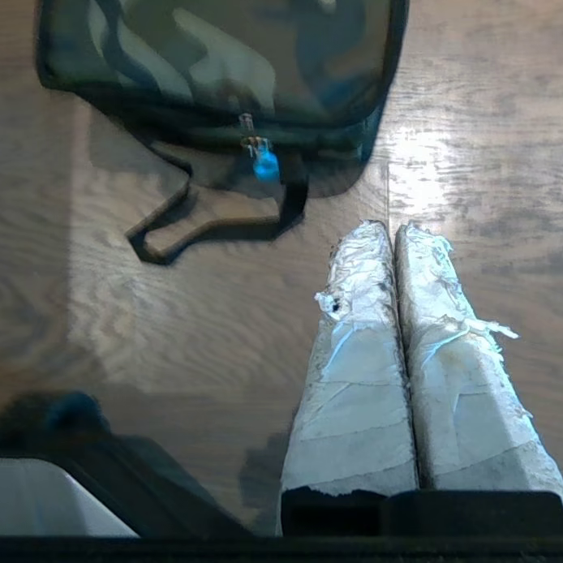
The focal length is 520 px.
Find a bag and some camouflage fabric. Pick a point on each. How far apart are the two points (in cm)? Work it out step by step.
Bag: at (223, 62), depth ≈ 44.5 cm
Camouflage fabric: at (263, 46), depth ≈ 44.6 cm
Offset in the image plane ≈ 3.7 cm
Depth offset = 44.6 − 44.5 = 0.1 cm
Distance = √(offset in the image plane² + depth offset²) = √(3.7² + 0.1²) = 3.7 cm
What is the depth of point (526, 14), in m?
0.61
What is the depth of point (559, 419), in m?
0.59
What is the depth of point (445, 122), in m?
0.61
